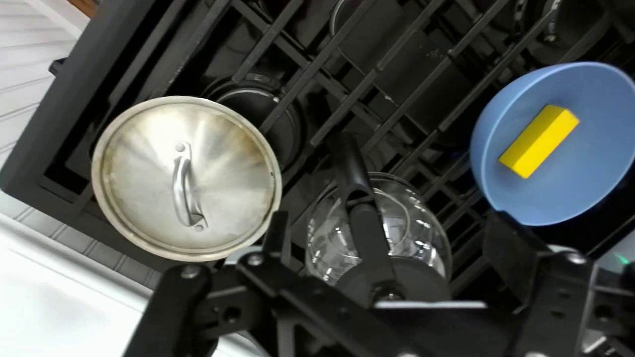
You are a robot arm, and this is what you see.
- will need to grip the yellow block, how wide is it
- 0.038m.
